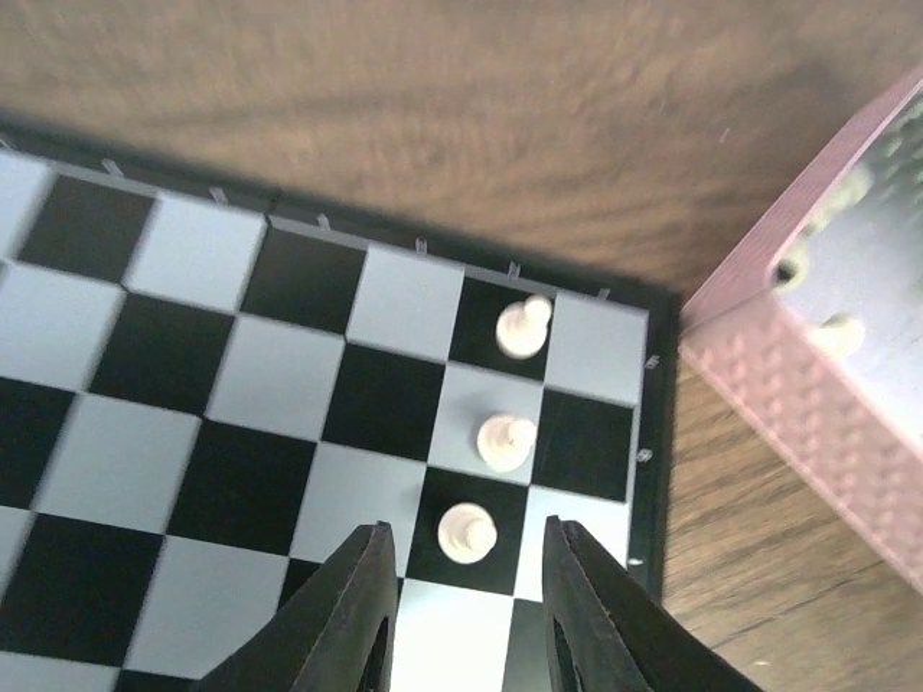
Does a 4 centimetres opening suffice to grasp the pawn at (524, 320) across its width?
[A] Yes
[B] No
A
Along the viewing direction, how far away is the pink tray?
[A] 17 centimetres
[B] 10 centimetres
A
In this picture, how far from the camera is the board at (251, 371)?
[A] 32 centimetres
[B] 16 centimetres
B
